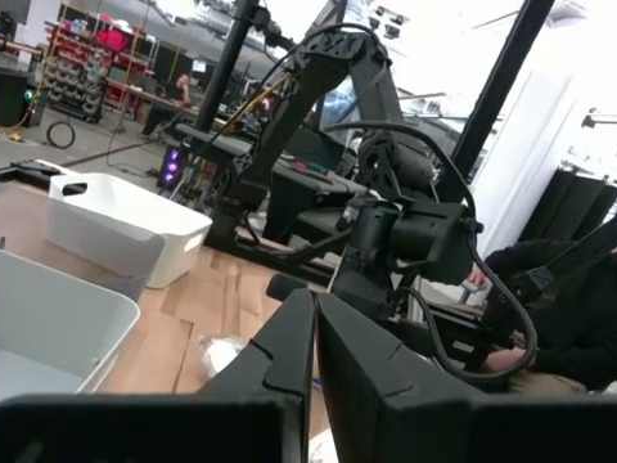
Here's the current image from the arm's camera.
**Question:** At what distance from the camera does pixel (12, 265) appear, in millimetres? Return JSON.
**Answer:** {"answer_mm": 342}

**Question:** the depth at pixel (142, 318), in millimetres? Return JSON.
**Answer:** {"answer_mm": 485}

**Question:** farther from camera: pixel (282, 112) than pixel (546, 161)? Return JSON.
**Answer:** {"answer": false}

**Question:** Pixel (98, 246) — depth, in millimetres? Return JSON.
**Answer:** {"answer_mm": 503}

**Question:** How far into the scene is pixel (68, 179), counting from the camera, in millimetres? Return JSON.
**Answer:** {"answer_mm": 584}

